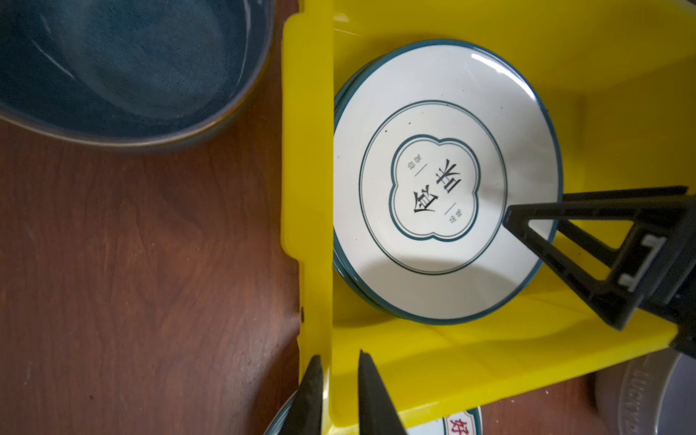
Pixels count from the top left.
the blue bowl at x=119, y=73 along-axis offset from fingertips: 4.5 inches
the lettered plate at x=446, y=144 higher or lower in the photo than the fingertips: higher
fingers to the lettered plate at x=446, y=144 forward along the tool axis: 5.6 inches
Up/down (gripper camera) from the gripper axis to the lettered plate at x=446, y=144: up
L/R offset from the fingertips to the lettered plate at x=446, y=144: right by 3.4 inches
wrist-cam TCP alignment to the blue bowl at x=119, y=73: left by 5.3 inches, up by 3.9 inches
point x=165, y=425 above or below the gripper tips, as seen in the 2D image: below
